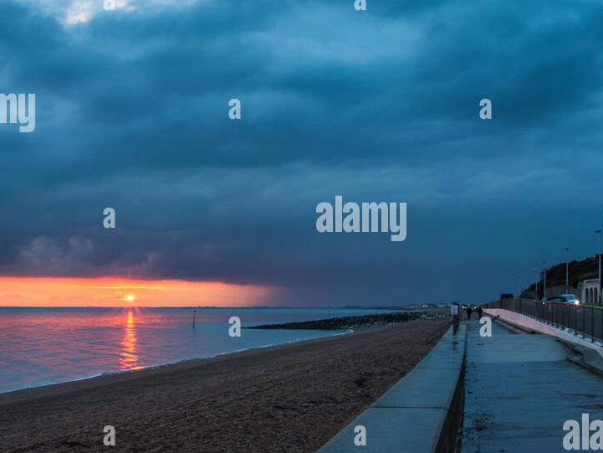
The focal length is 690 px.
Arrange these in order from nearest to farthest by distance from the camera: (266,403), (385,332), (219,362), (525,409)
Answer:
(525,409) → (266,403) → (219,362) → (385,332)

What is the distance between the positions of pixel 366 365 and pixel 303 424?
1209 cm

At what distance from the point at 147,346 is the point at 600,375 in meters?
47.7

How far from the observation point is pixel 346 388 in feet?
55.3

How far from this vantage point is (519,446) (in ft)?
26.2

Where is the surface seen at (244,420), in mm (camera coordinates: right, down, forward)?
(-976, 3373, 11987)

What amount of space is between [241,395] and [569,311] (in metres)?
14.6

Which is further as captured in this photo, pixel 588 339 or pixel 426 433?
pixel 588 339

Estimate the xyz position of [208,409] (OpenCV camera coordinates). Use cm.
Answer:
(-180, 359, 1359)

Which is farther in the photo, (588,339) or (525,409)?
(588,339)

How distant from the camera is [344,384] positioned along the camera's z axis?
1774cm

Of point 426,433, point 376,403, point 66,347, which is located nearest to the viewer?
point 426,433

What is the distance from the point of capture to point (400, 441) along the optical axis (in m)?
6.03

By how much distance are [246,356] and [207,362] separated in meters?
3.82

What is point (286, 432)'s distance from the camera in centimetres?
1092

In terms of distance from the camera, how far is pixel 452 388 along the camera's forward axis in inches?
379

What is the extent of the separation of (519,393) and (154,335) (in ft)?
234

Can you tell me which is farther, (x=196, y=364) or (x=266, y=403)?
(x=196, y=364)

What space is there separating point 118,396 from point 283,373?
5274 millimetres

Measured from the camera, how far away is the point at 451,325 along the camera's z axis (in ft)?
176

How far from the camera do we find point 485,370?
1699 centimetres

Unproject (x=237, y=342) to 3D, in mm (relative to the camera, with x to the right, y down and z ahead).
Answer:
(-6291, 11471, 68788)

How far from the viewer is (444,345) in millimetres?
23751
